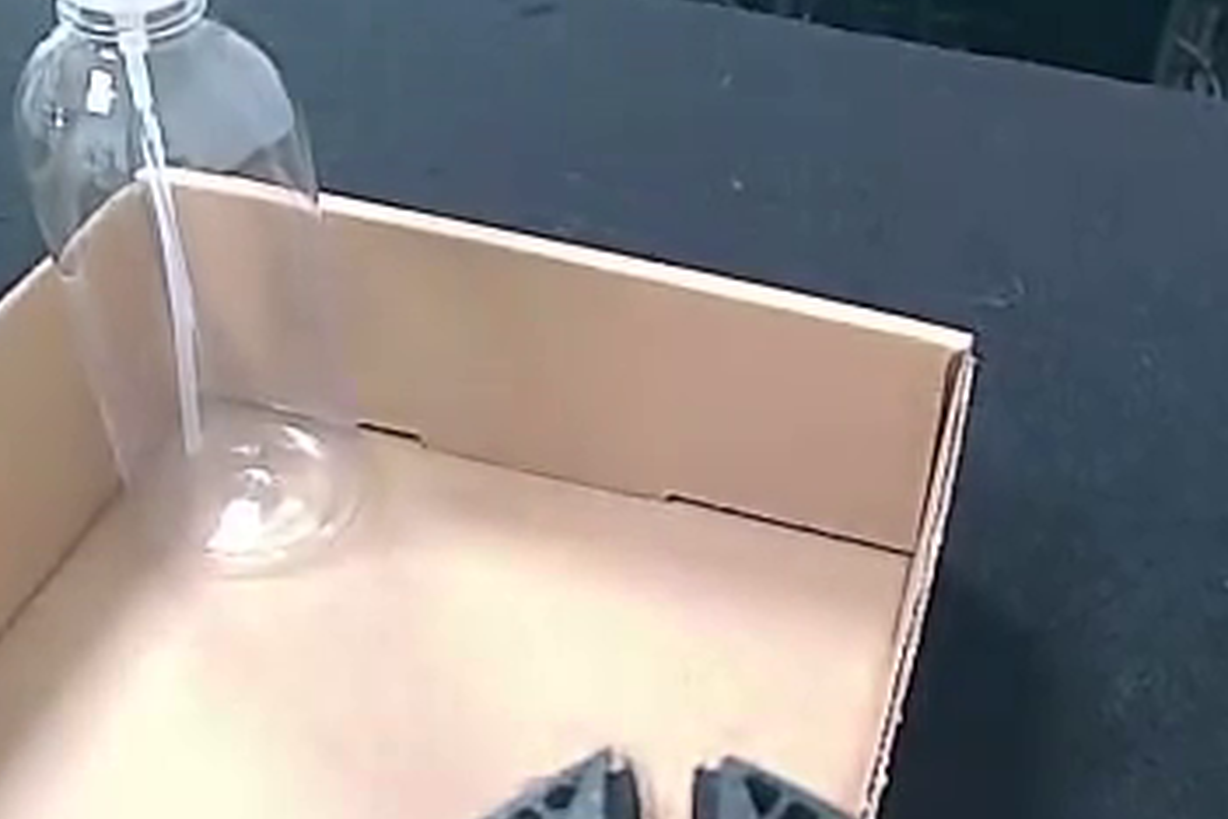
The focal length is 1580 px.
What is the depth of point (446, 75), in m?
0.395
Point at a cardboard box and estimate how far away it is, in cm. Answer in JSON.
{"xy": [26, 782], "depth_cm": 25.1}
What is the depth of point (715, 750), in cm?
25.9
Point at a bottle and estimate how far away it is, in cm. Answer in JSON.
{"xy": [211, 351], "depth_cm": 26.0}
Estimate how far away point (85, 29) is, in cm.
21.7
